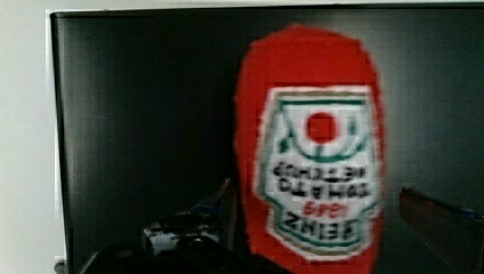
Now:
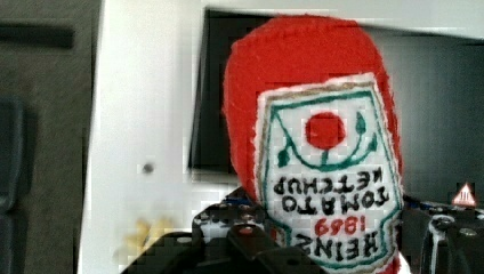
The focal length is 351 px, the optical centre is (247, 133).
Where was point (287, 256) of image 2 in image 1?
on the gripper
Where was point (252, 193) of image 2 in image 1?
moved
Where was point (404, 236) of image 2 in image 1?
on the gripper
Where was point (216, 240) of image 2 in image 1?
on the gripper
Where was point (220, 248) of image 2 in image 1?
on the gripper
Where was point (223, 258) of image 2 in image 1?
on the gripper
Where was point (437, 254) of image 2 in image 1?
on the gripper
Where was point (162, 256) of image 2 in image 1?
on the gripper
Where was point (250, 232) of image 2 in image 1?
on the gripper
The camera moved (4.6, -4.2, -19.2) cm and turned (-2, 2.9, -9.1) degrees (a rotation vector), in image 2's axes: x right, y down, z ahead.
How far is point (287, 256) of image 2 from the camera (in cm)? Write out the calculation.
Same point in image 1: it moves with the camera, so can't triangulate
Depth ≈ 8.7 cm
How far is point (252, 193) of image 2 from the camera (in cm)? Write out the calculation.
Same point in image 1: it moved, so can't triangulate
Depth ≈ 13.3 cm
